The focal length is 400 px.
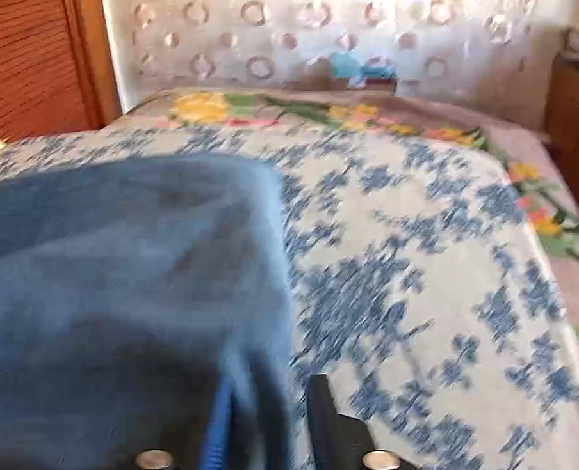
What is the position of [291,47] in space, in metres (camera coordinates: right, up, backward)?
(0.019, 0.971, -1.871)

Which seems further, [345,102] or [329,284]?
[345,102]

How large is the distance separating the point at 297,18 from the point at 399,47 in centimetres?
51.8

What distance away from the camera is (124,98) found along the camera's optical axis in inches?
84.57

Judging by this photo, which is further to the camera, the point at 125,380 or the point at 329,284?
the point at 329,284

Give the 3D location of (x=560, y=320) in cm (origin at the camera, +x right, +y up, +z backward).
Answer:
(18.3, -5.0, -21.6)

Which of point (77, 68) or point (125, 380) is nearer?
point (125, 380)

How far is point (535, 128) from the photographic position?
5.893ft

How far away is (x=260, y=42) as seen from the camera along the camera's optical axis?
73.88 inches

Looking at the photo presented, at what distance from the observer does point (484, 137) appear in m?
1.128

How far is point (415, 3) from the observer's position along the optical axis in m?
1.622

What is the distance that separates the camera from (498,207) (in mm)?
318

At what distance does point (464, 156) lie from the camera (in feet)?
1.290

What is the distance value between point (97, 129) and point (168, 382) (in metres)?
1.388

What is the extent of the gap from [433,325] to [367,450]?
0.153 metres

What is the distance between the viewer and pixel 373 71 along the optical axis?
178.9cm

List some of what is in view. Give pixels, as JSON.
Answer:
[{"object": "jeans", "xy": [90, 310]}]

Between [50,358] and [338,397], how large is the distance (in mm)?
138
